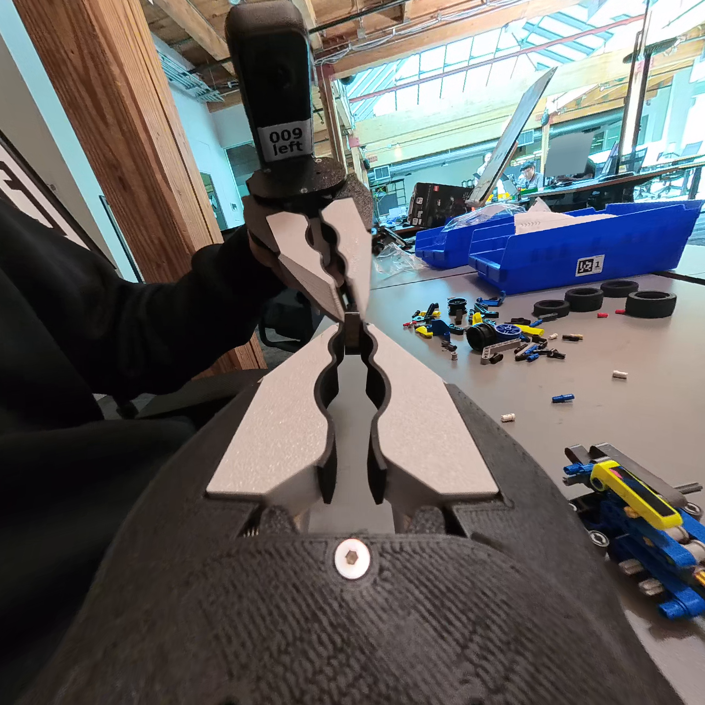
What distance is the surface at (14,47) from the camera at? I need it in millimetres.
2138 mm
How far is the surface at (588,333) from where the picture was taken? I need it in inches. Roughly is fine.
14 in
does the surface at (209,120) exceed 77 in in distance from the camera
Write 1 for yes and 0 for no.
1
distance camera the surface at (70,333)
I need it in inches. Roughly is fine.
12 in
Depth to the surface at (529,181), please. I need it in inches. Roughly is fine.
167 in
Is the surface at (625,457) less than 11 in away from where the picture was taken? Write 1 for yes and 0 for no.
1
